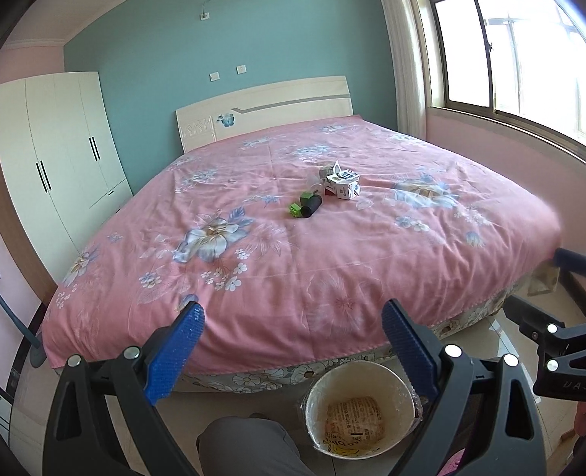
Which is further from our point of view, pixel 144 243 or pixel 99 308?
pixel 144 243

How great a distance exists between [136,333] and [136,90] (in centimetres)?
266.4

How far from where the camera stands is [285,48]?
1.77 metres

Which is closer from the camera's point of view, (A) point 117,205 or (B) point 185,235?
(B) point 185,235

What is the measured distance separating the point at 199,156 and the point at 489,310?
2.05 meters

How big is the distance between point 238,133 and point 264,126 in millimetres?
275

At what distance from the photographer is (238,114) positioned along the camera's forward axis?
2.04 meters

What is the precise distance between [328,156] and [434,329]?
0.84 m

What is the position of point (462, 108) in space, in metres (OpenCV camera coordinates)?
(1.477, -1.138, 1.411)

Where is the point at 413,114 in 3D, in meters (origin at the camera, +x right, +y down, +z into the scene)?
(1.158, -1.197, 1.806)

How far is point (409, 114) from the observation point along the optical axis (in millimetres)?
1867

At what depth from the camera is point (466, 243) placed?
0.41 meters

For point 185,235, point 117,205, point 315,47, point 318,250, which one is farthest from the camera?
point 117,205

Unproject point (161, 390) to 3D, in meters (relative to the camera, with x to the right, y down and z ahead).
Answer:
(-0.051, 0.058, 0.065)

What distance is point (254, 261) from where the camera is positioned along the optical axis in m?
0.46

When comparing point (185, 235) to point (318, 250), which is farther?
point (185, 235)

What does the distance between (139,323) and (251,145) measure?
1.49 m

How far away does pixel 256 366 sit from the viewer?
401 millimetres

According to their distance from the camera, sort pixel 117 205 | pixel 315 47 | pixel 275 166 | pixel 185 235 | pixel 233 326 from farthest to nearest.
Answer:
1. pixel 117 205
2. pixel 315 47
3. pixel 275 166
4. pixel 185 235
5. pixel 233 326

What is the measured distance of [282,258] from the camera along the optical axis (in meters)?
0.46

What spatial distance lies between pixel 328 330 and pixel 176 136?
251.1cm

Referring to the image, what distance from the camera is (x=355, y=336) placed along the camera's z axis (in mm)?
401

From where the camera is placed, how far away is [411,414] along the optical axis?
0.35m
